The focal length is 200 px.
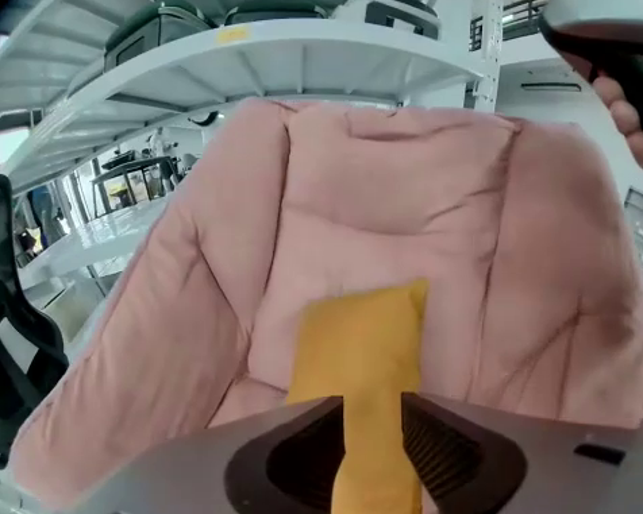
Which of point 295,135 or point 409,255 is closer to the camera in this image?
point 409,255

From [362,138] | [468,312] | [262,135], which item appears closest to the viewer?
[468,312]

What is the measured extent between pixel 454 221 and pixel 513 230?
0.084 meters

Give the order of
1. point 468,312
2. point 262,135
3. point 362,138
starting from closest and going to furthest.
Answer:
point 468,312, point 362,138, point 262,135

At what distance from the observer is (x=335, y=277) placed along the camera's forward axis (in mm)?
303

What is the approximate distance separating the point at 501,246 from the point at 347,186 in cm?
23.7

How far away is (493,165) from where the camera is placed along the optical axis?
0.714 feet

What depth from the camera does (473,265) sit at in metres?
0.234

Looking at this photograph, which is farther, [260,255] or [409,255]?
[260,255]

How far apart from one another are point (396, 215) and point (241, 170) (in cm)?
24.2

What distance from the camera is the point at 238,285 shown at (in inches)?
12.28

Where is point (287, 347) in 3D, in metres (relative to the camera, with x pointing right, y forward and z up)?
(-0.056, 0.293, -0.134)

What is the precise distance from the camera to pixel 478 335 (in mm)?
211

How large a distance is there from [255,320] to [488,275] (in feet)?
1.197

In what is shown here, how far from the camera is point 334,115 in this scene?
0.300m

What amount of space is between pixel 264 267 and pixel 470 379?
1.154 ft

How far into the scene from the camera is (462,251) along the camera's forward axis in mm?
242

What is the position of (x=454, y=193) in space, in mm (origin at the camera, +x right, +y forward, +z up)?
(177, 242, 95)

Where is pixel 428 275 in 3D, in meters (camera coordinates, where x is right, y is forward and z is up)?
(0.146, 0.254, -0.023)

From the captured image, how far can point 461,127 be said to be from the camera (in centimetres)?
23.1

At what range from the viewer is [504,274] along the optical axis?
0.203m

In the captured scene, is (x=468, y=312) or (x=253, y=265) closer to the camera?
(x=468, y=312)

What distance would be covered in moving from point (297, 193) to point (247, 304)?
7.51 inches
